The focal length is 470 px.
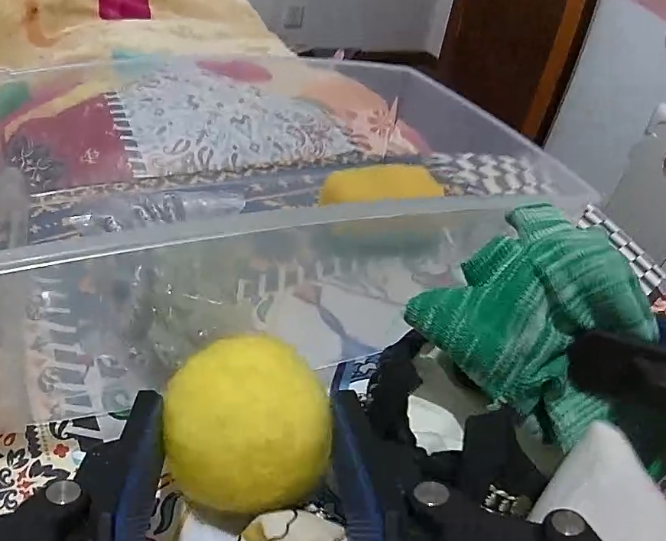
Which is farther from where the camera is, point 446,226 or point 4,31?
point 4,31

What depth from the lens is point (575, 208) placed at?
0.182 meters

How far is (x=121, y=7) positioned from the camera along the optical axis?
22.74 inches

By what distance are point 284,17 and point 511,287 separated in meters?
1.858

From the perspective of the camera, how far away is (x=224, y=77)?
237 mm

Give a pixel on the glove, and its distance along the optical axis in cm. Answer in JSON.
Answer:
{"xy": [532, 312], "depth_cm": 12.5}

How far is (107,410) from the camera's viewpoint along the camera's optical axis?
0.449ft

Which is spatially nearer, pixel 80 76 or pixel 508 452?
pixel 508 452

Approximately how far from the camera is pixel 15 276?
0.276 ft

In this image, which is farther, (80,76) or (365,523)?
(80,76)

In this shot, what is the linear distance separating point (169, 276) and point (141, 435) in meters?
0.038

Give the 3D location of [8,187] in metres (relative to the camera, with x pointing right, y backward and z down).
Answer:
(-0.160, -0.192, -0.044)

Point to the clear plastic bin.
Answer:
(66,282)

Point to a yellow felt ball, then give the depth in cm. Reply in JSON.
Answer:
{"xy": [249, 425], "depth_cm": 10.0}

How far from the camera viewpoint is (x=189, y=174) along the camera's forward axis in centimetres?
26.4

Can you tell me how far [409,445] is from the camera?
0.110 metres

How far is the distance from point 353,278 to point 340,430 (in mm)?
52

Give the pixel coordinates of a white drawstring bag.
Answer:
(624, 526)

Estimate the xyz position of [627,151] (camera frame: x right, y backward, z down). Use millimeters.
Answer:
(815, -1070, -320)

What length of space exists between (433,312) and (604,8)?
1.312 metres

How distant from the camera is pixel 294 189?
10.74 inches

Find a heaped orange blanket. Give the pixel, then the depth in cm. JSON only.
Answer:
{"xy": [66, 14], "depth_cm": 52.6}
